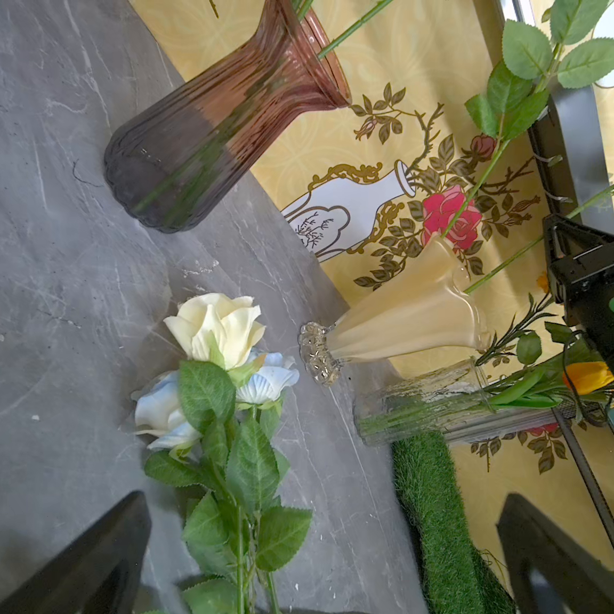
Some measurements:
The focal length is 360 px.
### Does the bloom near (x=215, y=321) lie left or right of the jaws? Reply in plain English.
Going by the photo, left.

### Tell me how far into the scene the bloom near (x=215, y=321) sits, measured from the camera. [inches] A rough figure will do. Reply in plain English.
Looks like 11 in.

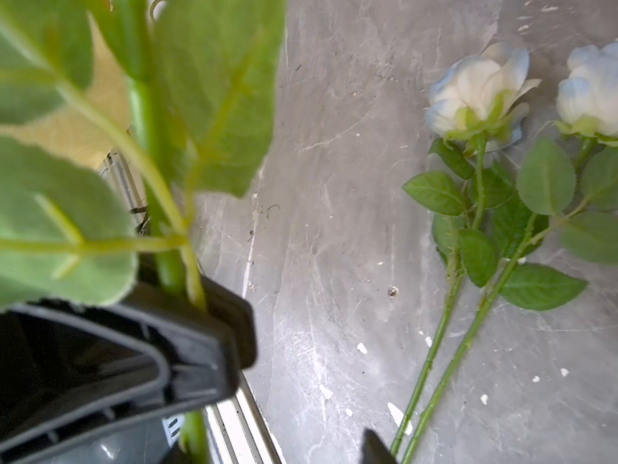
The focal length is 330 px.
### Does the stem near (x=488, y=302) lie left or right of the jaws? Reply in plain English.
Going by the photo, right.

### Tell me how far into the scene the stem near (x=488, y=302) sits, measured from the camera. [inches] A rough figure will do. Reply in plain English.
Looks like 10 in.

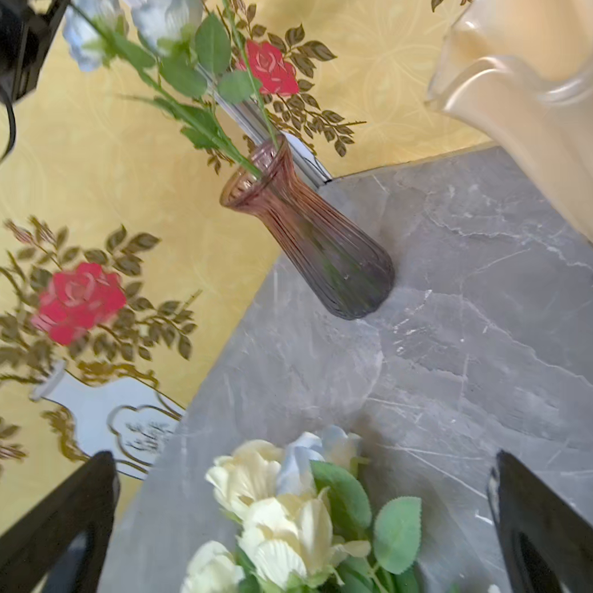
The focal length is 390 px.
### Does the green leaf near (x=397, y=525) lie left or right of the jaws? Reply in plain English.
Going by the photo, right.

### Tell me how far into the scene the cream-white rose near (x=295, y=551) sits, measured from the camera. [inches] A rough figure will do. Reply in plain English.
Looks like 10 in.

